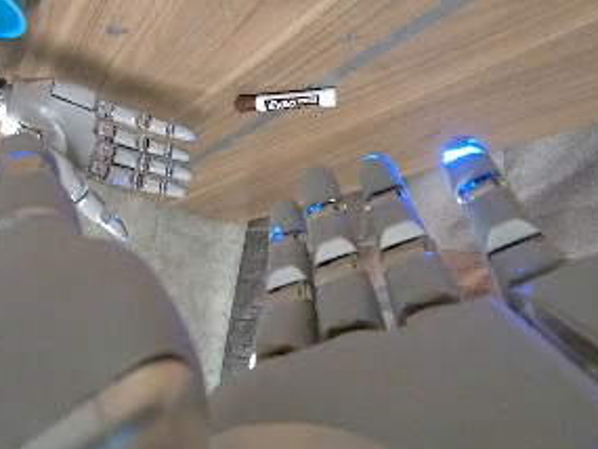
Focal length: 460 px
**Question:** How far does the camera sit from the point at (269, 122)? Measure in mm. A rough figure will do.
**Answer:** About 608 millimeters.

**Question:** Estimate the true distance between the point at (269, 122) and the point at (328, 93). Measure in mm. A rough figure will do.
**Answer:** About 116 millimeters.

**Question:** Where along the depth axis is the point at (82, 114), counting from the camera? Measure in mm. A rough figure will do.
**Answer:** About 439 millimeters.

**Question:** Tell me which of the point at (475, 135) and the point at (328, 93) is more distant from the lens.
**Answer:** The point at (475, 135).

